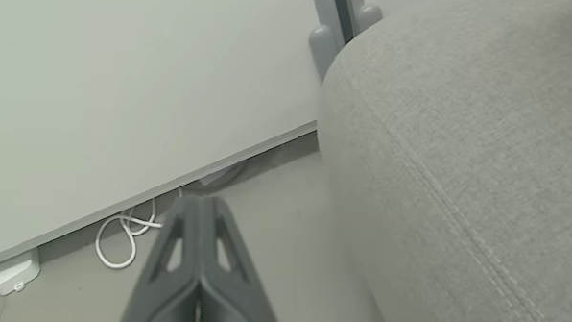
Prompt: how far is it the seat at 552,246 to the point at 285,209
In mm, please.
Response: Roughly 608 millimetres in a straight line.

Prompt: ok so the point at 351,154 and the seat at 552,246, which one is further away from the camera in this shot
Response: It's the point at 351,154.

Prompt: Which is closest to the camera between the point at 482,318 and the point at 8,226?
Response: The point at 482,318 is closer to the camera.

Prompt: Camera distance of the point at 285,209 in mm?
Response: The point at 285,209 sits about 833 millimetres away.

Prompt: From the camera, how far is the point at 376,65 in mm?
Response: Maybe 424 millimetres.

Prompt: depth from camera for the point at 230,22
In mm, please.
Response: Estimated at 736 millimetres.

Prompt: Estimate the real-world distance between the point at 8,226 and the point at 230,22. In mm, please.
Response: About 559 millimetres apart.

